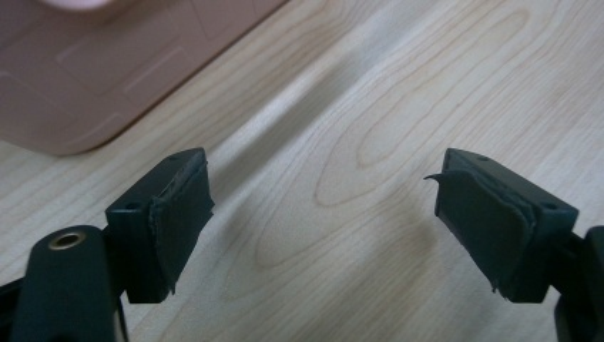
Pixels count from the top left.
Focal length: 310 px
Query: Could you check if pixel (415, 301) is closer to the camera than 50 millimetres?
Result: No
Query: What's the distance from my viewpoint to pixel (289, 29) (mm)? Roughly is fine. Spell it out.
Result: One hundred forty millimetres
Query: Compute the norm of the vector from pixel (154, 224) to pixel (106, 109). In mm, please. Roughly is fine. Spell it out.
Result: Sixty-nine millimetres
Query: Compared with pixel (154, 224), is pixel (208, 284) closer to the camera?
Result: No
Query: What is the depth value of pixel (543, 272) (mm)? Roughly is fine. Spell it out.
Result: Sixty-seven millimetres
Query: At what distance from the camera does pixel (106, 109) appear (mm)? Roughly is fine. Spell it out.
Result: One hundred twelve millimetres
